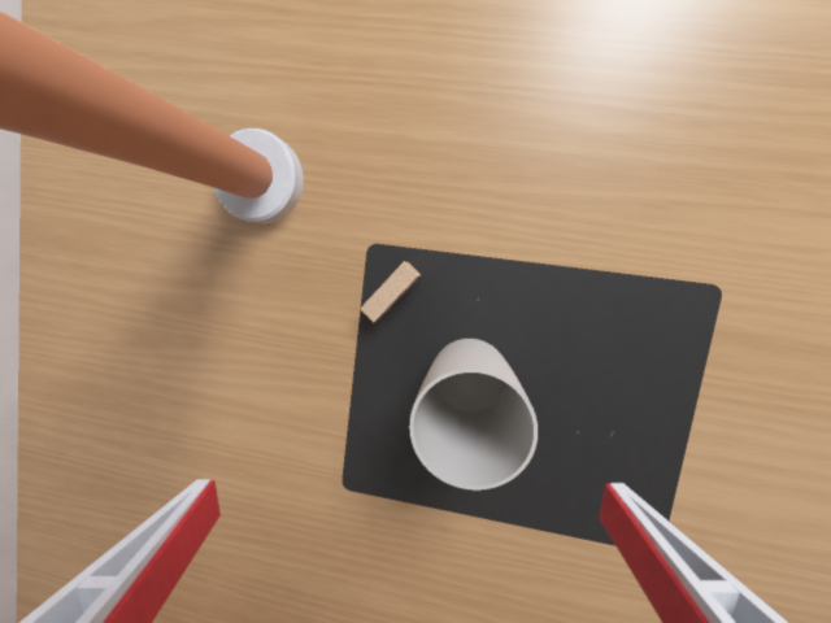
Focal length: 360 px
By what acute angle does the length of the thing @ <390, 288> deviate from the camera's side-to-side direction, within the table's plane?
46°
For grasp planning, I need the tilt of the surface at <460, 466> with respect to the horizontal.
89°
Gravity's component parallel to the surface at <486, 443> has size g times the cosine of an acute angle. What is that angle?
1°
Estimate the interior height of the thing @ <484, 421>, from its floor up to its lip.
12.4 cm
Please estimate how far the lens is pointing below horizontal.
80°
